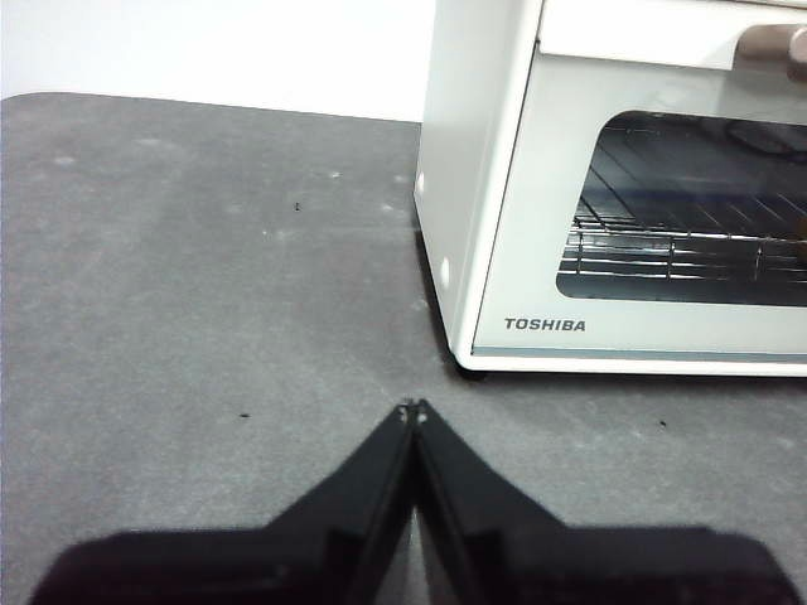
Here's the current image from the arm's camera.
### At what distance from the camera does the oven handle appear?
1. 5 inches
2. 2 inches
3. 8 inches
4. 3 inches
3

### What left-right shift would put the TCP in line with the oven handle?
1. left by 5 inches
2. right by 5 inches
2

